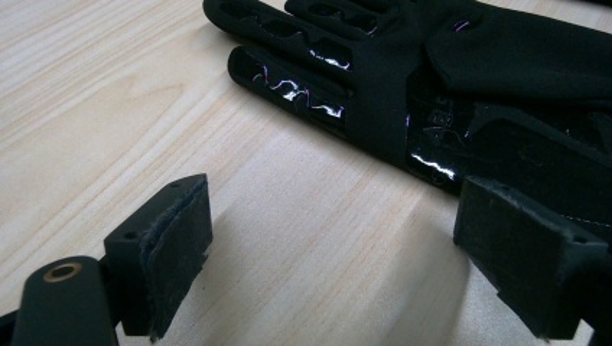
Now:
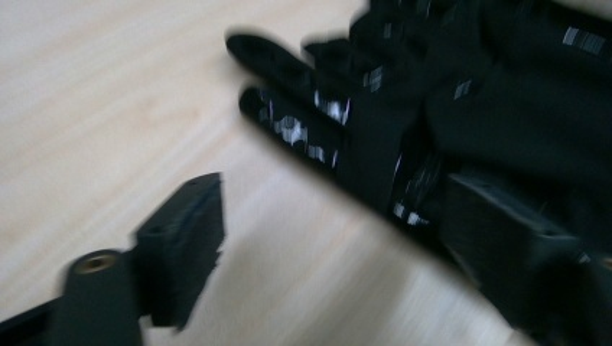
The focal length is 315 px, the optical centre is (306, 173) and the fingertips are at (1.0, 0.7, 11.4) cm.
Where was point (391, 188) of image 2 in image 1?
[405, 139]
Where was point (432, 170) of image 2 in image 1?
[445, 111]
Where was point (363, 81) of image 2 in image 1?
[358, 33]
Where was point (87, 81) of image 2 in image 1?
[60, 63]
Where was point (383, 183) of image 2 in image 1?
[396, 135]
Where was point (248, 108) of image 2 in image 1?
[241, 77]
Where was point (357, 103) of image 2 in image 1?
[356, 55]
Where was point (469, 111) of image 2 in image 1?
[473, 48]
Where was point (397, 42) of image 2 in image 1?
out of view
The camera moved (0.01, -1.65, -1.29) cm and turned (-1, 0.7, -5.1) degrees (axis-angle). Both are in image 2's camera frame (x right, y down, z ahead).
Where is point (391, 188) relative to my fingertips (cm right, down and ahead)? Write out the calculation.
In image 1: (405, 139)
Lens distortion: small
Without the rotation = (405, 139) rotated by (1, -0.7, 5.1) degrees = (404, 142)
Disparity in y = 142 - 188 = -46 px
Pixels from centre = 142 - 173 = -31 px
Depth = (focal length × move down - pixels from centre × move ahead) / disparity = (315 × (-1.65) - (-31) × (-1.29)) / (-46) = (-519.75 - 39.99) / (-46) = -559.74 / (-46) = 12.2 cm
Right of the camera = (x - centre x) × depth / focal length = (391 - 306) × 12.2 / 315 = 3.3 cm
Down from the camera = (y - centre y) × depth / focal length = (188 - 173) × 12.2 / 315 = 0.6 cm
From the fingertips = (right, down, depth) - fingertips = (3.3, 0.6, 12.2) - (1.0, 0.7, 11.4) = (2.3, -0.1, 0.8) cm
Between the fingers? maybe
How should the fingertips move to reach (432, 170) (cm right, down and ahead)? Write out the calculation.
In image 1: (445, 111)
Lens distortion: small
Without the rotation = (445, 111) rotated by (1, -0.7, 5.1) degrees = (446, 118)
Disparity in y = 118 - 170 = -52 px
Pixels from centre = 118 - 173 = -55 px
Depth = (focal length × move down - pixels from centre × move ahead) / disparity = (315 × (-1.65) - (-55) × (-1.29)) / (-52) = (-519.75 - 70.95) / (-52) = -590.7 / (-52) = 11.4 cm
Right of the camera = (x - centre x) × depth / focal length = (432 - 306) × 11.4 / 315 = 4.6 cm
Down from the camera = (y - centre y) × depth / focal length = (170 - 173) × 11.4 / 315 = -0.1 cm
From the fingertips = (right, down, depth) - fingertips = (4.6, -0.1, 11.4) - (1.0, 0.7, 11.4) = (3.6, -0.8, 0.0) cm
Between the fingers? maybe
